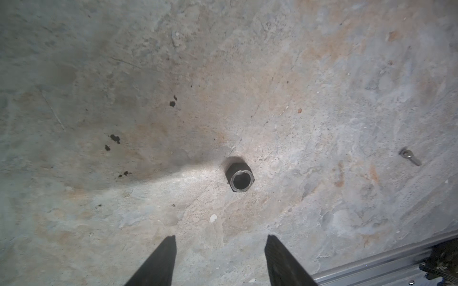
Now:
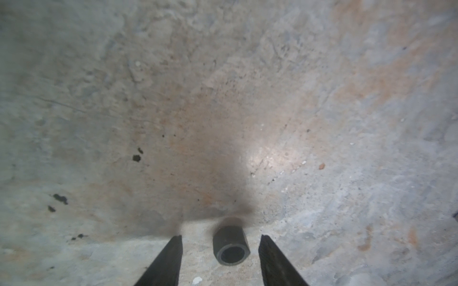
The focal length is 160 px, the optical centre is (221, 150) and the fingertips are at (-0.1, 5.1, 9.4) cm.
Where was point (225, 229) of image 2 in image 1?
[234, 164]
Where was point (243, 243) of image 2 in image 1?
[249, 170]
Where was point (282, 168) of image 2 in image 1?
[272, 112]
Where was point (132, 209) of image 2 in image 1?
[166, 148]
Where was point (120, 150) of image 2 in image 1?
[161, 97]
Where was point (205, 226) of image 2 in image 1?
[219, 163]
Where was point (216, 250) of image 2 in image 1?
[230, 177]
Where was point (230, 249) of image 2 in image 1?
[240, 175]
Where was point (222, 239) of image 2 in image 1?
[234, 168]
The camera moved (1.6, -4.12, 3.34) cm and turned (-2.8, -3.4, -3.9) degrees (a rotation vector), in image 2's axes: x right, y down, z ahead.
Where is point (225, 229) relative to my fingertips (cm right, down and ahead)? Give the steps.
Same point in image 1: (234, 164)
Lens distortion: small
Corrected for the turn = (234, 164) rotated by (2.8, 3.4, 3.9) degrees = (243, 157)
Parallax in y = 157 − 229 = -72 px
Pixels from centre = 157 − 150 = 7 px
Depth = (focal length × move down − pixels from centre × move ahead) ÷ parallax = (160 × (-4.12) − 7 × 3.34) ÷ (-72) = (-659.2 − 23.38) ÷ (-72) = -682.58 ÷ (-72) = 9.5 cm
Right of the camera ≈ 0.2 cm
Down from the camera ≈ 4.3 cm
From the fingertips = (right, down, depth) − fingertips = (0.2, 4.3, 9.5) − (-0.1, 5.1, 9.4) = (0.3, -0.8, 0.1) cm
Between the fingers? yes
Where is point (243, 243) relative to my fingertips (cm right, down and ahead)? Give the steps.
Same point in image 1: (249, 170)
Lens distortion: small
Corrected for the turn = (249, 170) rotated by (2.8, 3.4, 3.9) degrees = (258, 164)
Parallax in y = 164 − 243 = -79 px
Pixels from centre = 164 − 150 = 14 px
Depth = (focal length × move down − pixels from centre × move ahead) ÷ parallax = (160 × (-4.12) − 14 × 3.34) ÷ (-79) = (-659.2 − 46.76) ÷ (-79) = -705.96 ÷ (-79) = 8.9 cm
Right of the camera ≈ 1.2 cm
Down from the camera ≈ 4.8 cm
From the fingertips = (right, down, depth) − fingertips = (1.2, 4.8, 8.9) − (-0.1, 5.1, 9.4) = (1.3, -0.3, -0.5) cm
Between the fingers? yes
